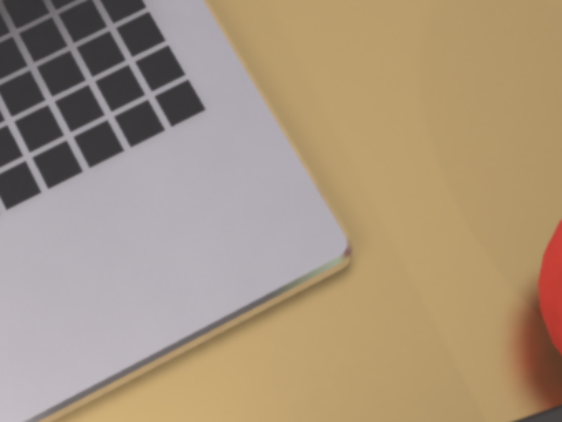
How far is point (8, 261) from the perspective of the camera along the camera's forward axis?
19.69 inches

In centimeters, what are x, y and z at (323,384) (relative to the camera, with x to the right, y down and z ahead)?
(1.7, 6.7, 48.7)

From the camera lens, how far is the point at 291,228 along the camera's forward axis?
49.9 centimetres

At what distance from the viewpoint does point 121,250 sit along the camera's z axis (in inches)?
19.67

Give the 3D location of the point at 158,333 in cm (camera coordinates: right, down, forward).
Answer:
(-4.8, 4.8, 48.6)

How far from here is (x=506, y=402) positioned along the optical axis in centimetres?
48.1

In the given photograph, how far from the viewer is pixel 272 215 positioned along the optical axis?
1.647ft

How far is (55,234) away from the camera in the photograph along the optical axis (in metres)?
0.504

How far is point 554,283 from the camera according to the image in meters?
0.442

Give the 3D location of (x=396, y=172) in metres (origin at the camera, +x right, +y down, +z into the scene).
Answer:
(0.048, -0.016, 0.520)

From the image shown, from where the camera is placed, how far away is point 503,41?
540 millimetres

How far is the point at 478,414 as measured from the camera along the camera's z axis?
48.0 centimetres
